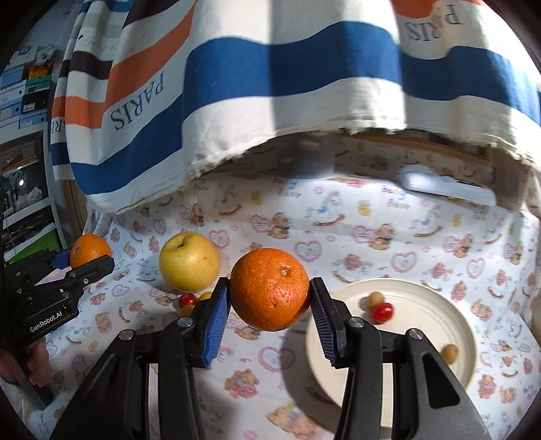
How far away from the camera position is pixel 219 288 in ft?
0.346

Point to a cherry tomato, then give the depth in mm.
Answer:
(382, 312), 192 mm

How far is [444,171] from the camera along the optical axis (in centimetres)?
25.2

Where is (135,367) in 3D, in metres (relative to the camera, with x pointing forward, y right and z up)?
(0.051, -0.049, -0.051)

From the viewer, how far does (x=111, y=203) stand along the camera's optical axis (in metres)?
0.265

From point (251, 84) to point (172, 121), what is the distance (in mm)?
111

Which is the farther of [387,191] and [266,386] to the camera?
[387,191]

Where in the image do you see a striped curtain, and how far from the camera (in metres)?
[236, 101], 0.142 metres

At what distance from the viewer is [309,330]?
177mm

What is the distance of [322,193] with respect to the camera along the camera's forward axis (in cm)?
23.2

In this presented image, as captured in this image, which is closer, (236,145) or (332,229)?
(236,145)

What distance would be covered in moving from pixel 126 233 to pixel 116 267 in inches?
3.04

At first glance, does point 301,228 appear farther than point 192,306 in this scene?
Yes

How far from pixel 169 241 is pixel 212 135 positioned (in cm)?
18.0

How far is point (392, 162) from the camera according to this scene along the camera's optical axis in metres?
0.281

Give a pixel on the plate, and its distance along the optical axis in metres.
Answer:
[422, 304], 0.197 metres

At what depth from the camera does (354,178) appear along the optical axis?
9.76 inches

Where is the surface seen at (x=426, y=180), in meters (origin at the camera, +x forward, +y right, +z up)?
(0.184, 0.179, 0.055)

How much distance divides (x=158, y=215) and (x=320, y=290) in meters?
0.330

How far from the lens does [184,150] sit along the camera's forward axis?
15.5 cm
